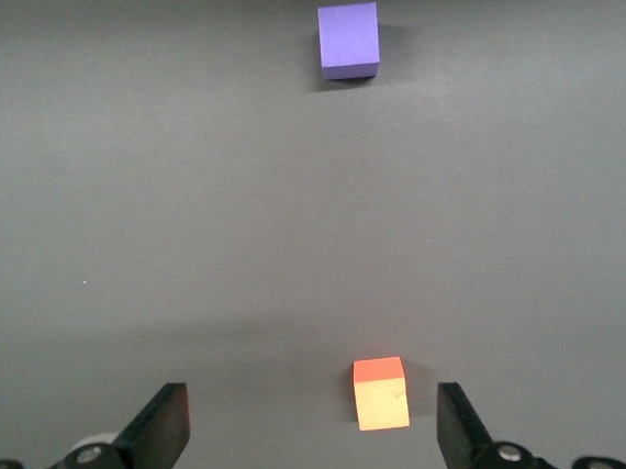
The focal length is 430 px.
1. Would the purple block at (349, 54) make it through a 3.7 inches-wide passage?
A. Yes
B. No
A. Yes
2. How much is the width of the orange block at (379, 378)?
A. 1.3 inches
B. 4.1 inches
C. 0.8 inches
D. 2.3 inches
D. 2.3 inches
